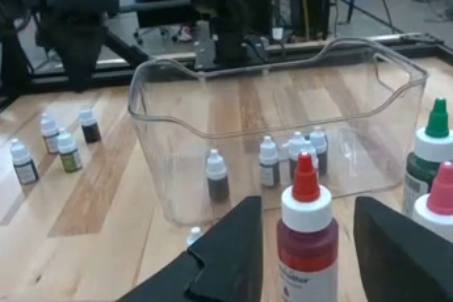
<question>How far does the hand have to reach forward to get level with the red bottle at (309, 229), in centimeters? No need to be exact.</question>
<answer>9</answer>
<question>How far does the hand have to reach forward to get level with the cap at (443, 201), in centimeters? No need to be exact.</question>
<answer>9</answer>
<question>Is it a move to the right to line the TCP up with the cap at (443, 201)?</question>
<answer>yep</answer>
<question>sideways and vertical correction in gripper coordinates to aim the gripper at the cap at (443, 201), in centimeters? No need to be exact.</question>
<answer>right: 8 and down: 5</answer>
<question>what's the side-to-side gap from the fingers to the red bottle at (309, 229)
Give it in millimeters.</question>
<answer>right: 11</answer>
